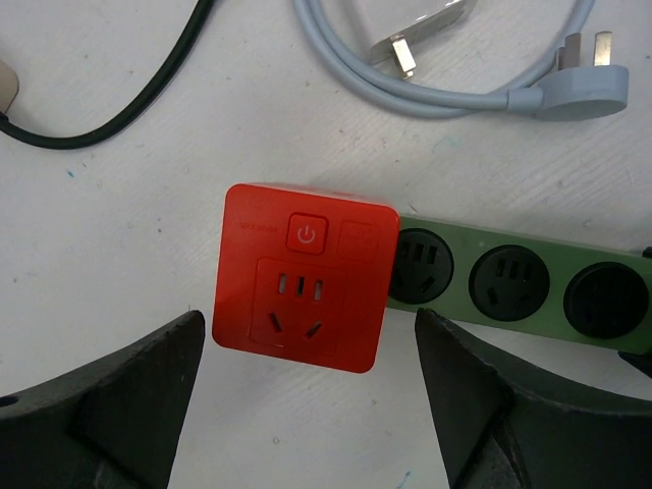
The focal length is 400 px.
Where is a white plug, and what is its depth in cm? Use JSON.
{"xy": [390, 24], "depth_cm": 17.9}
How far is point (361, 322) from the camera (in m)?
0.133
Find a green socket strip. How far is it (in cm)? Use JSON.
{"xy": [572, 292], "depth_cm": 18.1}
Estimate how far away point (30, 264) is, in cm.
24.2
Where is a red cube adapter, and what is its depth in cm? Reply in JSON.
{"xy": [307, 254], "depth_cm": 13.2}
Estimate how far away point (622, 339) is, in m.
0.184
